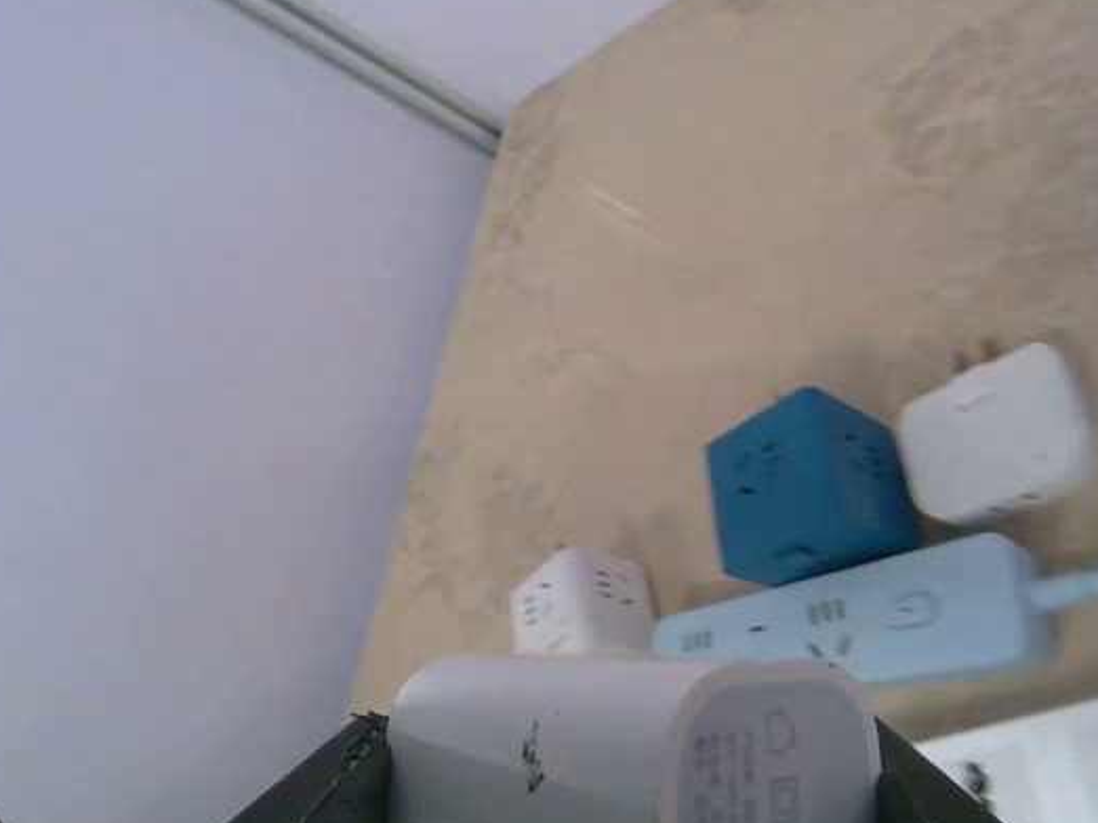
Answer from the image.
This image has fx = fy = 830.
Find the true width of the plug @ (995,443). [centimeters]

6.7 centimeters

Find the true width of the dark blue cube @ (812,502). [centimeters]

7.6 centimeters

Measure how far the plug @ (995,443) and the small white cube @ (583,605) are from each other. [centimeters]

19.8 centimeters

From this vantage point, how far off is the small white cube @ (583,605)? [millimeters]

399 millimeters

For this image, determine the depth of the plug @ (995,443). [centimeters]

29.7 centimeters

